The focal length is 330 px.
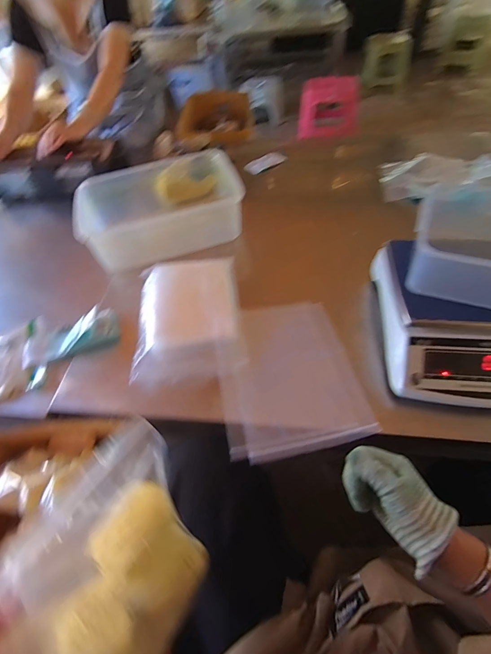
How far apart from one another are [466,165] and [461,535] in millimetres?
959

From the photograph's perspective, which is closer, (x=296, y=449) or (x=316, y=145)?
(x=296, y=449)

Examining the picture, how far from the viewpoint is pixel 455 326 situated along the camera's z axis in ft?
1.631

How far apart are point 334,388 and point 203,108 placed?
1.350 meters

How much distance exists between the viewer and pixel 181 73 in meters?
2.247

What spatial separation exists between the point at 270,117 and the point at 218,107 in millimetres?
1118

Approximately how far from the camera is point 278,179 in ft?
8.563

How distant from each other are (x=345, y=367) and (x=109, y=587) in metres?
0.443

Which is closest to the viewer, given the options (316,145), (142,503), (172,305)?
(142,503)

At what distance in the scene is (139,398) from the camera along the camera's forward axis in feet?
1.850

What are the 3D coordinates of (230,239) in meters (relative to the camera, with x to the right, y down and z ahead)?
(-0.038, -0.215, 0.805)

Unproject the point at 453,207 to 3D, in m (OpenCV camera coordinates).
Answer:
(0.509, -0.294, 0.805)

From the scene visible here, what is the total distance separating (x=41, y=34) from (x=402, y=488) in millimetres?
1583

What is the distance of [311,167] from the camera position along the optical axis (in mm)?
2356

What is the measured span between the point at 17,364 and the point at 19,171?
0.652 m

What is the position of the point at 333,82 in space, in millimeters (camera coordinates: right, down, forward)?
(495, -1374, 1846)

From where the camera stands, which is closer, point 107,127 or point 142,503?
point 142,503

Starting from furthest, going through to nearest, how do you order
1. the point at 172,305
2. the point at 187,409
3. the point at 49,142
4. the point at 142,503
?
the point at 49,142, the point at 172,305, the point at 187,409, the point at 142,503

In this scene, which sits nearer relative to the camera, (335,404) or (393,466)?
(393,466)

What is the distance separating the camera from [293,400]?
0.566 meters

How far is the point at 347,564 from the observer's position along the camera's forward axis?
0.502m

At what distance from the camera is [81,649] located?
26.2 cm

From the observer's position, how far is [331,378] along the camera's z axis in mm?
575
